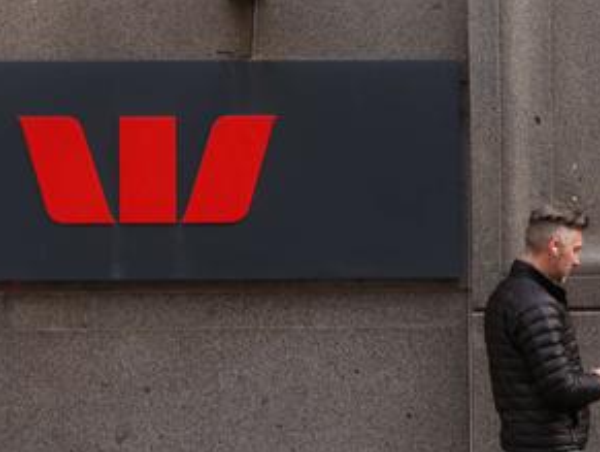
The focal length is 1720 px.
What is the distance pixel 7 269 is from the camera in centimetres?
837

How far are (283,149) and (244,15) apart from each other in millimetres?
708

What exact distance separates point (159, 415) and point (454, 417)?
1.48 meters

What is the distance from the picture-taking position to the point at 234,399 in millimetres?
8573

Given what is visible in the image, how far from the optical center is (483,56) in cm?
868

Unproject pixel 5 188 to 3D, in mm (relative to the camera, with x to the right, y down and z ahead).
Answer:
(-1445, -181, 8355)

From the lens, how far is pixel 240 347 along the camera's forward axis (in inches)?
338

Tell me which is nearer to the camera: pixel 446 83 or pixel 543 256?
pixel 543 256

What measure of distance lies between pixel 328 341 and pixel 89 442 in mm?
1291

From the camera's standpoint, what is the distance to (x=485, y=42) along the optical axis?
868 centimetres

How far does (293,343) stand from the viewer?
8611mm

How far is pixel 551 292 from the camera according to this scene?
278 inches

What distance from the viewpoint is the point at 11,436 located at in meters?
8.44

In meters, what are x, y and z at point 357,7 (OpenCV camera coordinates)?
(0.29, -1.10, 8.70)

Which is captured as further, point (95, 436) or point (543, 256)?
point (95, 436)

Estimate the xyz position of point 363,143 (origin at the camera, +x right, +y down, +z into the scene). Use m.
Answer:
(0.32, -0.41, 8.58)

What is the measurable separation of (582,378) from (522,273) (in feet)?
1.59

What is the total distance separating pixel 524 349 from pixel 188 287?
2.14 metres

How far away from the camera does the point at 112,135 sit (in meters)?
8.41

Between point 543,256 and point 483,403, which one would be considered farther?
point 483,403

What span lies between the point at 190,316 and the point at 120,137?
959mm
